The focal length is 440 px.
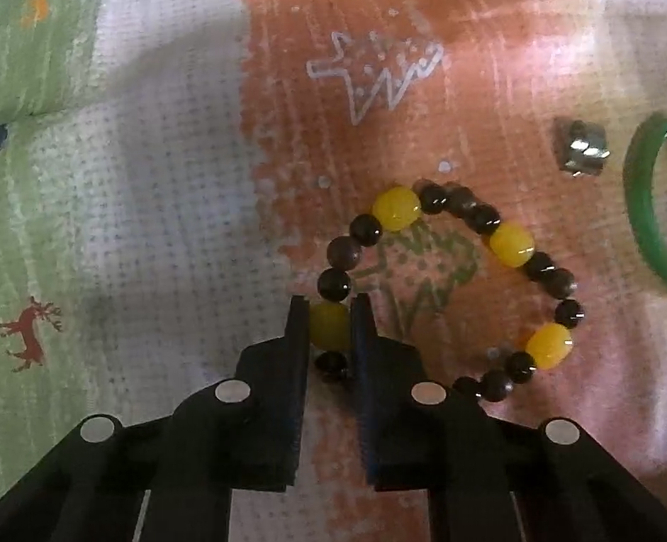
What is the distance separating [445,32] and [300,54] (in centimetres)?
4.9

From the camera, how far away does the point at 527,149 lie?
0.433ft

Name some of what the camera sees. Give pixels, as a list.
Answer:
- beaded bracelet [446, 287]

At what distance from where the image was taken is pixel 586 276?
0.13 metres

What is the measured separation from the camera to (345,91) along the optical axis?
0.12 meters

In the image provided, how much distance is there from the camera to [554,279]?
0.413 ft

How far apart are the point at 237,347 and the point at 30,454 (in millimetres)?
98

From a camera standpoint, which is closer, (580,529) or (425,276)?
(580,529)

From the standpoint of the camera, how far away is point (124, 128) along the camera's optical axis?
0.412 feet

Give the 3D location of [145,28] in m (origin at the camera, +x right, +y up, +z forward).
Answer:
(-0.076, 0.094, 0.142)

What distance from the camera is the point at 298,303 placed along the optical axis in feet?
0.39

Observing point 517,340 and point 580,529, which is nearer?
point 580,529

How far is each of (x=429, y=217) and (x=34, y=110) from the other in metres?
0.16

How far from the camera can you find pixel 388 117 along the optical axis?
12.9 cm

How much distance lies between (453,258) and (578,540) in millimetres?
95

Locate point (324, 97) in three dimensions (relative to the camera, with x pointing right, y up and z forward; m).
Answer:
(-0.003, 0.053, 0.126)

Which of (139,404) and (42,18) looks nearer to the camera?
(139,404)

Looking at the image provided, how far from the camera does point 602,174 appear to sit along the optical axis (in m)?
0.13
